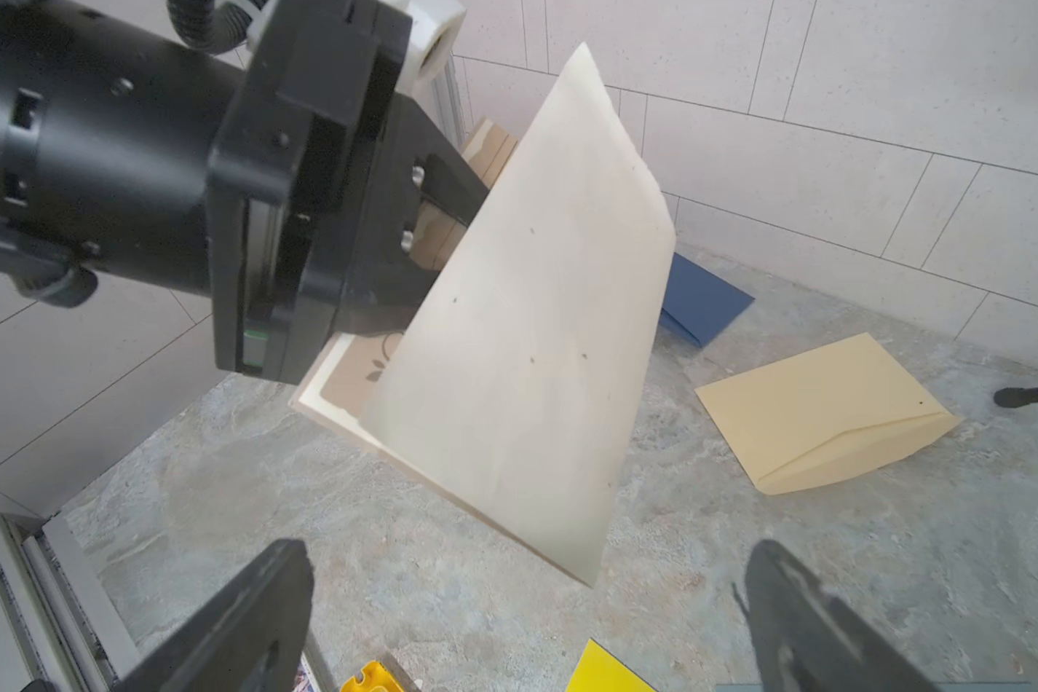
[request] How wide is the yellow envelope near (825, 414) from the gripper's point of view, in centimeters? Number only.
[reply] 13.1
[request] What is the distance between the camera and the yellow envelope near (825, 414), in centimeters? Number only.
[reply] 50.8
